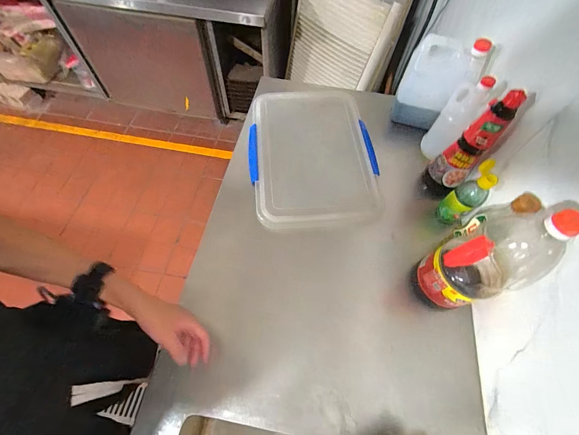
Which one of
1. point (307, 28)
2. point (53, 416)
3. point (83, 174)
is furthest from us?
point (83, 174)

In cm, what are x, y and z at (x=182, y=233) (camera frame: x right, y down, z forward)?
(-59.6, 9.0, 155.0)

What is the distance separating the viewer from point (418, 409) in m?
0.51

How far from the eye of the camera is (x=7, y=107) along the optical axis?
193.2 centimetres

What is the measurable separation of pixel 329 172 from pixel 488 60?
0.45 metres

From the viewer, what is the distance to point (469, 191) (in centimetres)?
60.9

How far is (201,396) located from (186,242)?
1.11 m

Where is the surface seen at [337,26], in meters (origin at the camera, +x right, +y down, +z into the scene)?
(0.259, -1.020, 1.494)

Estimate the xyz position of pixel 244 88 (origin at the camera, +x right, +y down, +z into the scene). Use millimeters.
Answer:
(-264, -758, 1642)

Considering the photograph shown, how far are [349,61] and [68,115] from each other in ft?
6.42

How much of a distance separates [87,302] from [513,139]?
79.7cm

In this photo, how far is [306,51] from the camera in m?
1.76

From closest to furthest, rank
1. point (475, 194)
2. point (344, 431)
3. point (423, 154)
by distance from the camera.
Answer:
1. point (344, 431)
2. point (475, 194)
3. point (423, 154)

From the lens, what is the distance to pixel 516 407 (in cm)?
47.7

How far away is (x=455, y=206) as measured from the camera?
0.64 metres

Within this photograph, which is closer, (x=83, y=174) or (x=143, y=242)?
(x=143, y=242)

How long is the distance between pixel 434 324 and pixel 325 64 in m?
1.65

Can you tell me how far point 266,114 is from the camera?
83.5 centimetres

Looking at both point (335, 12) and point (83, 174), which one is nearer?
point (335, 12)

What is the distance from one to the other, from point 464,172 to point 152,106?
1.85 metres

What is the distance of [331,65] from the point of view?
172.8 centimetres

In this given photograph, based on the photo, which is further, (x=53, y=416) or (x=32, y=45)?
(x=32, y=45)

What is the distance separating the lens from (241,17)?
4.073 ft
